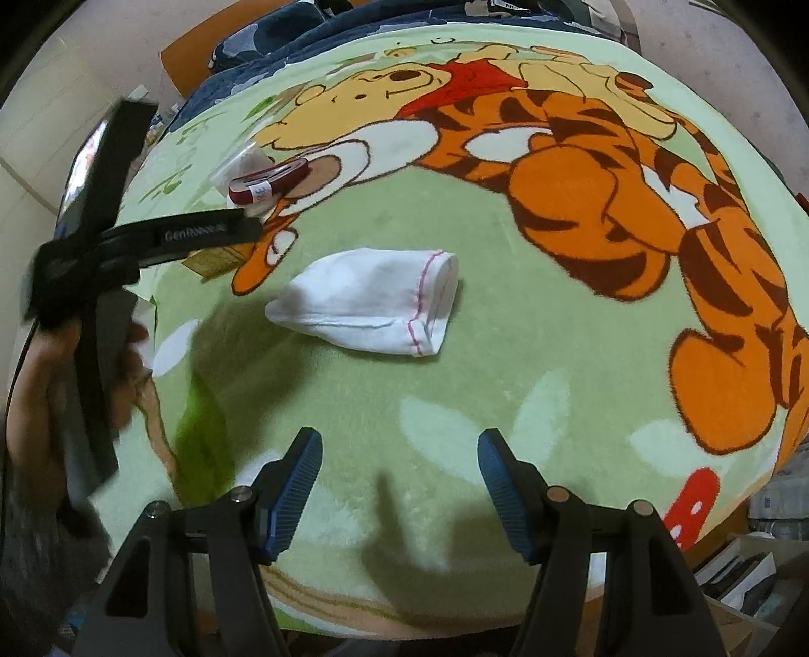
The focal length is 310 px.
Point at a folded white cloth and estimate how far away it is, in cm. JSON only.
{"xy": [374, 300], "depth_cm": 19.5}
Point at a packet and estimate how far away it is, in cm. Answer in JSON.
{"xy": [248, 161], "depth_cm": 31.0}
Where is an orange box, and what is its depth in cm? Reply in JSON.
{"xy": [215, 260], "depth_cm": 28.7}
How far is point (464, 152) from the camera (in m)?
0.27
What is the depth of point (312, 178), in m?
0.32
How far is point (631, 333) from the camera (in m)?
0.17
